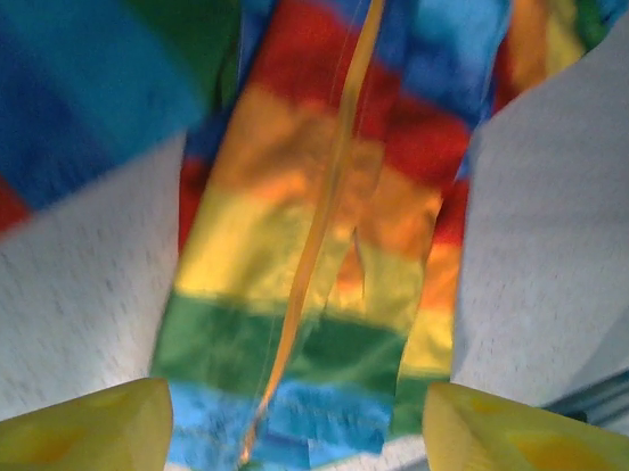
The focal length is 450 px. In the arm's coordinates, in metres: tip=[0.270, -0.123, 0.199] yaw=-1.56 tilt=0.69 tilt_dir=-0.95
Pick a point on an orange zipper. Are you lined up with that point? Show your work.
Orange zipper: at (325, 221)
Where the gripper would land if it went straight down: (113, 275)
Offset right in the image ≈ 0.109 m
Offset up in the image ≈ 0.030 m
Image right, in the arm's axes = (cos(yaw), sin(yaw)) = (cos(-1.56), sin(-1.56)) = (0.011, -1.000)
Image up, in the arm's axes = (-sin(yaw), cos(yaw)) = (1.000, 0.011)
Move = offset right × image right + offset up × image up = 0.109 × (0.011, -1.000) + 0.030 × (1.000, 0.011) = (0.031, -0.109) m
New position = tip + move = (0.270, -0.123) + (0.031, -0.109) = (0.301, -0.232) m
Distance to move = √(0.031² + (-0.109)²) = 0.113 m
Lined up (within 0.02 m)? 0.113 ≥ 0.02, so no
